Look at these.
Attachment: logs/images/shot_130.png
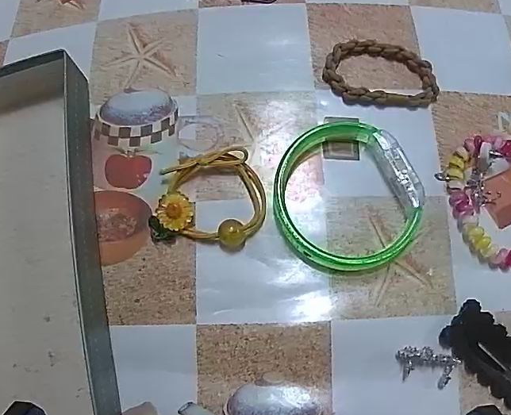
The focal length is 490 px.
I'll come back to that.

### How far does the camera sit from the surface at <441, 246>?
roughly 9.6 in

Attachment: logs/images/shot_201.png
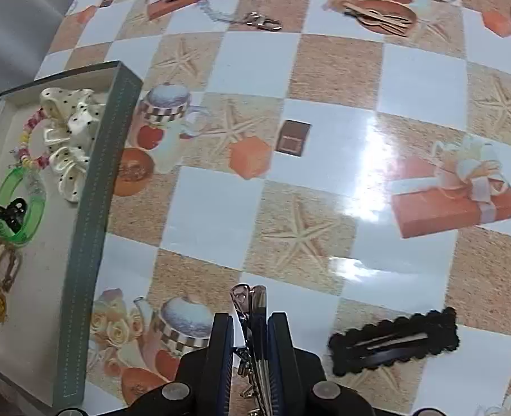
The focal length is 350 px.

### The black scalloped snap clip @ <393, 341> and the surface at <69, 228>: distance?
roughly 10.6 in

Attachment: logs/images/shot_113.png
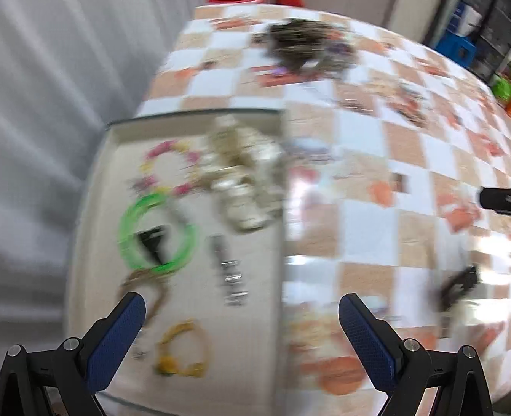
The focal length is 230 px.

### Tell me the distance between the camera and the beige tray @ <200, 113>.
roughly 9.2 in

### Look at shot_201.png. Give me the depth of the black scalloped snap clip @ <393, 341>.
roughly 7.3 in

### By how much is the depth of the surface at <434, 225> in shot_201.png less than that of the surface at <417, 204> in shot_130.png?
2.0 in

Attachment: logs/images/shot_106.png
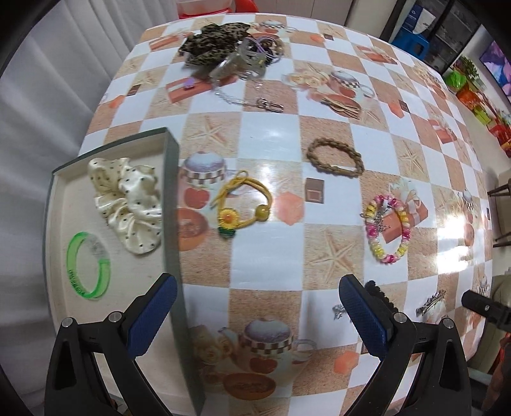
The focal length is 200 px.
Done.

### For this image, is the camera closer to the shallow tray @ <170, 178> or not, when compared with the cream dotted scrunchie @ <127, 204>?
no

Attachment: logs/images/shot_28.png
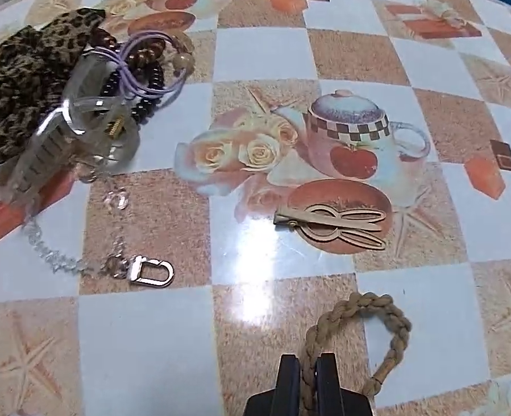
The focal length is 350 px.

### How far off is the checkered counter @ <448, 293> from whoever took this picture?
roughly 6.1 in

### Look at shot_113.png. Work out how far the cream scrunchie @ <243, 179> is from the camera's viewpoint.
roughly 8.2 in

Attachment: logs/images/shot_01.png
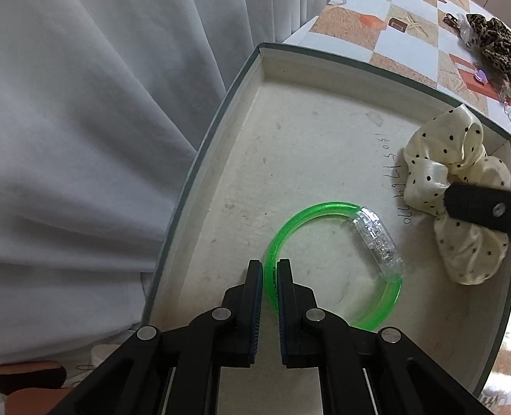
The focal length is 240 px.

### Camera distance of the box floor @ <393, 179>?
roughly 5.4 in

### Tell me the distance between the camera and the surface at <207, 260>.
roughly 5.7 in

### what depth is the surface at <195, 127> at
roughly 20.8 in

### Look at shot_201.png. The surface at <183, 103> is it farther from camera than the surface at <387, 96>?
yes

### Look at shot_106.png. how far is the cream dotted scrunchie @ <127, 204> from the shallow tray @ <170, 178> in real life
roughly 1.9 in

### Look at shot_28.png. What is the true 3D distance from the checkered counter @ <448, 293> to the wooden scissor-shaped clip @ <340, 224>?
roughly 2.6 in

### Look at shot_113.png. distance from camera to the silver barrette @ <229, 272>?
roughly 7.9 in

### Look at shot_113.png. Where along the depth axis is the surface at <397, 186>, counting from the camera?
roughly 9.3 in

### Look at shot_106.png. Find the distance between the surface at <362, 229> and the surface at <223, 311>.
roughly 6.3 in

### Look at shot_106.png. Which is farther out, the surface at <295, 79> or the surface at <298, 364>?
the surface at <295, 79>

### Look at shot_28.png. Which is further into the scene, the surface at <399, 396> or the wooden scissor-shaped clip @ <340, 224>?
the wooden scissor-shaped clip @ <340, 224>

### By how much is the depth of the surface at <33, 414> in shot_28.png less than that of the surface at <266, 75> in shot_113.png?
6.8 in

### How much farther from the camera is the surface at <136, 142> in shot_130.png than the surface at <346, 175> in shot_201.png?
1.9 in

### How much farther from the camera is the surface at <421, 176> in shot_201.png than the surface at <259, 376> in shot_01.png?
3.4 in

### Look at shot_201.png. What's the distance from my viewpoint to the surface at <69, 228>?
roughly 10.6 in

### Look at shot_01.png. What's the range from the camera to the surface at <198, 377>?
roughly 2.0 in

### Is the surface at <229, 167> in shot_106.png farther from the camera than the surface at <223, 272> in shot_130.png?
no

